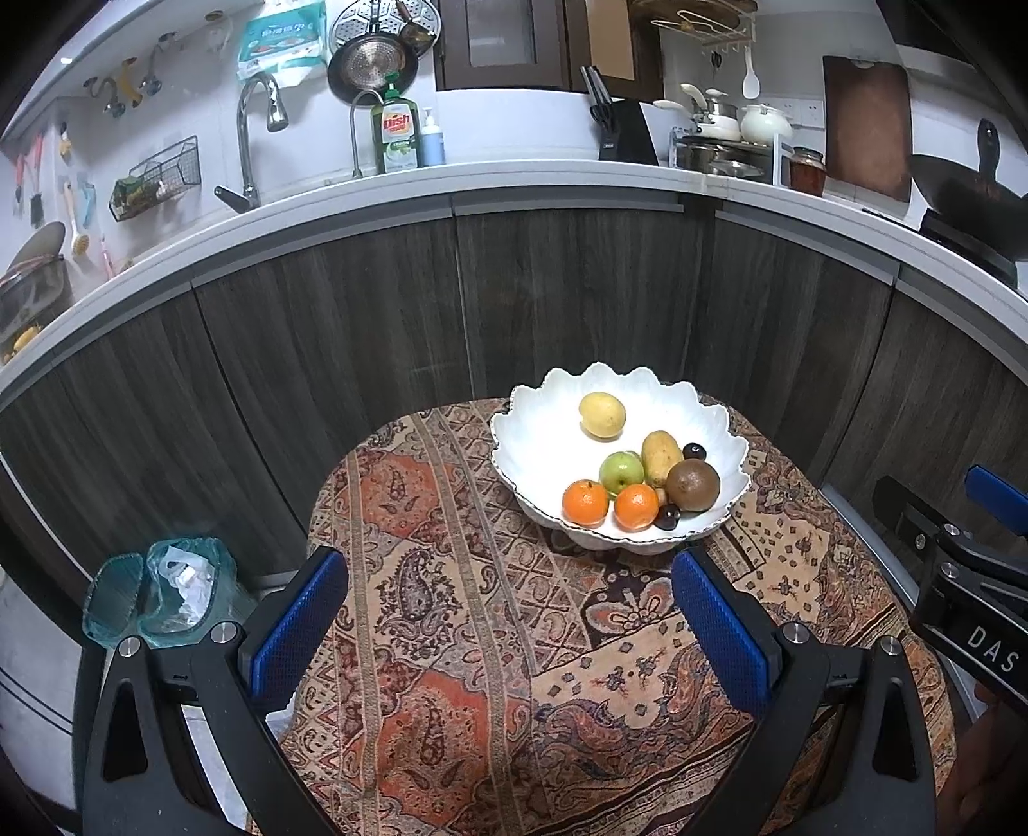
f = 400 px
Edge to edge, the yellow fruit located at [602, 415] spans 2 inches.
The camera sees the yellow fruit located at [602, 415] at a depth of 18 inches.
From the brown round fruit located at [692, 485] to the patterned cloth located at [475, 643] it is 10 inches.
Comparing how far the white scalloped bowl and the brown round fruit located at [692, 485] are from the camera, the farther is the white scalloped bowl.
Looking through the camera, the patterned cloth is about 12 inches away.
